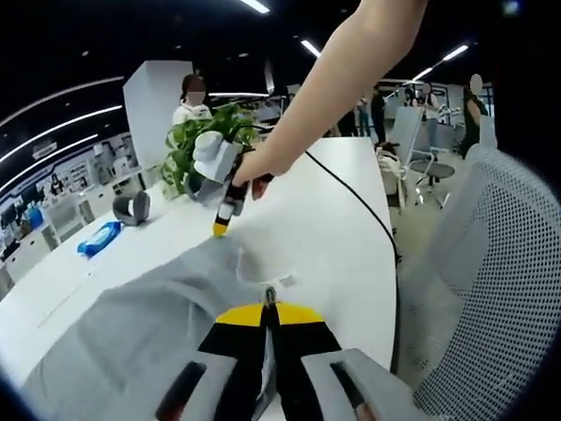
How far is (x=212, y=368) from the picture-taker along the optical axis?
0.154 feet

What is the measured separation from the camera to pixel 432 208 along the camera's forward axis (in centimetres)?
170.9

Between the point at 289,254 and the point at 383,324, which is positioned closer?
the point at 383,324

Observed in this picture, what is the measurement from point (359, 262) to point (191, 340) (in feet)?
0.81

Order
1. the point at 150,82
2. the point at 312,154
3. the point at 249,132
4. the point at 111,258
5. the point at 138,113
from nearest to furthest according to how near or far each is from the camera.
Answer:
the point at 111,258 < the point at 249,132 < the point at 312,154 < the point at 150,82 < the point at 138,113

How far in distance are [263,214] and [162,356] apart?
357 millimetres

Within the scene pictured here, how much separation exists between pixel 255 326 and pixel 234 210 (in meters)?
0.28

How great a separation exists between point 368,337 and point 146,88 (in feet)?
12.81

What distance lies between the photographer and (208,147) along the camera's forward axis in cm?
28.5

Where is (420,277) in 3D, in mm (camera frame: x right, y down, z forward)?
(178, 84, 197)

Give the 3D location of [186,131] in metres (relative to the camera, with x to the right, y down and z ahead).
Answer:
(-0.315, -0.269, 0.586)

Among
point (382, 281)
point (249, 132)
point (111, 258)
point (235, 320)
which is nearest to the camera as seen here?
point (235, 320)

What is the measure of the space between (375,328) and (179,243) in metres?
0.39

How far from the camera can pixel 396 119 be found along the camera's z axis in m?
1.22

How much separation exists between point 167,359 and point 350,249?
30.0cm

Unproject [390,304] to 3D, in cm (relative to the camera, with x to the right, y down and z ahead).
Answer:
(13.1, 11.1, 19.3)

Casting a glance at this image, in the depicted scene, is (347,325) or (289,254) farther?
(289,254)

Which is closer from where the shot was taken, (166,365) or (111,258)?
(166,365)

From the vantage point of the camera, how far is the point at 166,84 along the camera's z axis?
258.5 cm

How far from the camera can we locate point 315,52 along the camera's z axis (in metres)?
3.57

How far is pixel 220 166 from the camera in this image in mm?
303

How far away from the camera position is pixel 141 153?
3.04 meters

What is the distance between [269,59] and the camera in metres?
1.62
